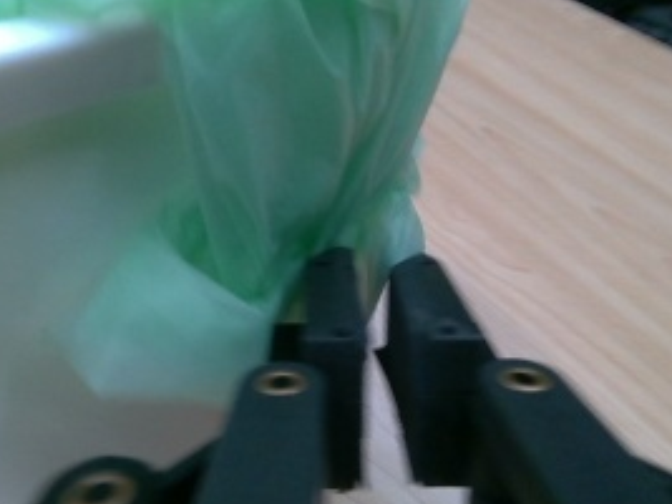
camera range to the spot at pixel (313, 286) ... 0.09 meters.
the bag seen at (295, 119) camera distance ... 0.09 meters.
closer to camera (the spot at pixel (202, 144) vs the spot at pixel (640, 56)) ... The spot at pixel (202, 144).
direct distance the bag seen at (295, 119)–the spot at pixel (554, 401) ... 0.06 meters.
range the spot at pixel (202, 144) to the spot at pixel (640, 56) ... 0.39 meters.
the spot at pixel (554, 401) distance from lens ... 0.07 meters.
